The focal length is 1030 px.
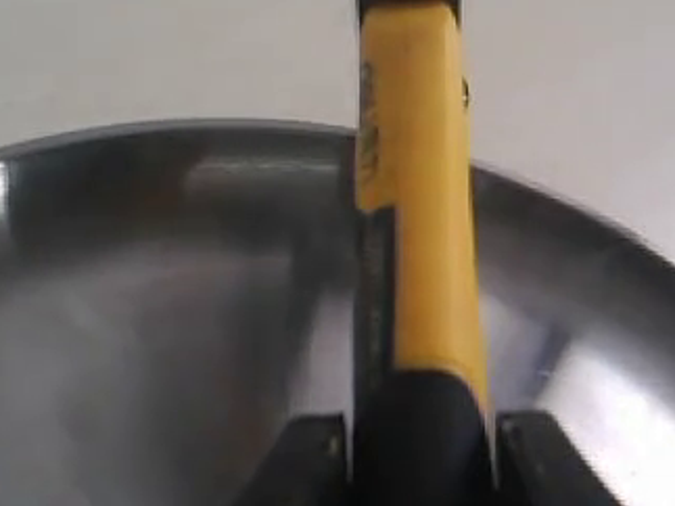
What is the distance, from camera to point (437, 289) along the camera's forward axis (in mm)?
114

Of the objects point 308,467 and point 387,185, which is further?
point 387,185

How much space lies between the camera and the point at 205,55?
261 millimetres

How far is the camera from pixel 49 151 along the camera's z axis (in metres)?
0.199

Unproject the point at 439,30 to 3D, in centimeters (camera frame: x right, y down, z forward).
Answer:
(1.3, -2.9, 13.1)

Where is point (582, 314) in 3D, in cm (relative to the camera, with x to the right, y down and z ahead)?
(5.4, 1.4, 22.6)

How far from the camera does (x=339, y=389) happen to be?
0.669ft

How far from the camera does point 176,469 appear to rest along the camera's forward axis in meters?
0.187

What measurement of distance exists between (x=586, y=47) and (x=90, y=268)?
0.175 meters

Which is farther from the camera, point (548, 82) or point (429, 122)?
point (548, 82)

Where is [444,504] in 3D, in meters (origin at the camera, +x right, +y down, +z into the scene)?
(0.010, 0.023, 0.094)

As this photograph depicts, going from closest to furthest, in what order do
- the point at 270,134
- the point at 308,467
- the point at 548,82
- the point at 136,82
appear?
1. the point at 308,467
2. the point at 270,134
3. the point at 136,82
4. the point at 548,82

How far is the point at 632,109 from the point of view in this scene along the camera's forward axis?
296 mm

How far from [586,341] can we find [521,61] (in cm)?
10.4

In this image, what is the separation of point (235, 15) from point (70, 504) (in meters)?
0.143

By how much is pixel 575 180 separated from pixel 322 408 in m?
0.108

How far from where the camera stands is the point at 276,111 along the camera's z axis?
10.06 inches

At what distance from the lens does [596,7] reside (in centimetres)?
32.5

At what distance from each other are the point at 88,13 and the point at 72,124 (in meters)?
0.038

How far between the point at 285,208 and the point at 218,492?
0.062m

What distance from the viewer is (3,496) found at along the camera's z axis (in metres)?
0.176

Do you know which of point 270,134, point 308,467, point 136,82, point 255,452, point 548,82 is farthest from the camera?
point 548,82

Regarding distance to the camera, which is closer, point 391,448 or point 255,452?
point 391,448
